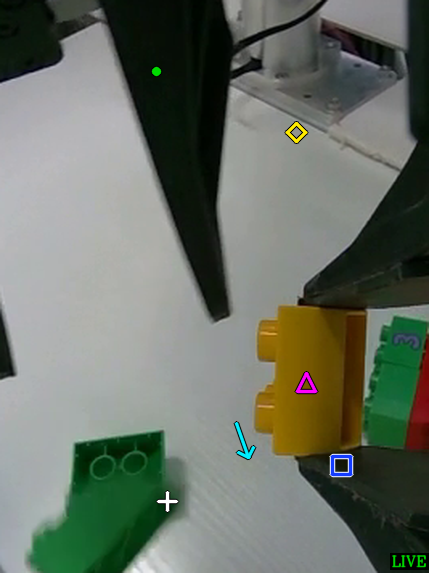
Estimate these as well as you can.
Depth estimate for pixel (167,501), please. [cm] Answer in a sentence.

The distance between the camera and pixel (167,501) comes out to 31.2 cm.

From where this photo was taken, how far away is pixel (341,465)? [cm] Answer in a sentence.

The distance between the camera and pixel (341,465) comes out to 11.8 cm.

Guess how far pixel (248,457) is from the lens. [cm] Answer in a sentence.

Pixel (248,457) is at a depth of 32.3 cm.

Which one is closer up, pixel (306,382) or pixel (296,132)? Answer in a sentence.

Of the two, pixel (306,382) and pixel (296,132), the one nearest the camera is pixel (306,382).

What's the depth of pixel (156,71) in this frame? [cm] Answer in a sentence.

In camera coordinates, pixel (156,71) has a depth of 12.4 cm.

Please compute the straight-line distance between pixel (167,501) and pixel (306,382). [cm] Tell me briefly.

Straight-line distance, pixel (167,501) to pixel (306,382): 20.5 cm.

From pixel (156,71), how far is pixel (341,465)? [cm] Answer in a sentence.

From pixel (156,71) to pixel (341,465) it is 8.3 cm.

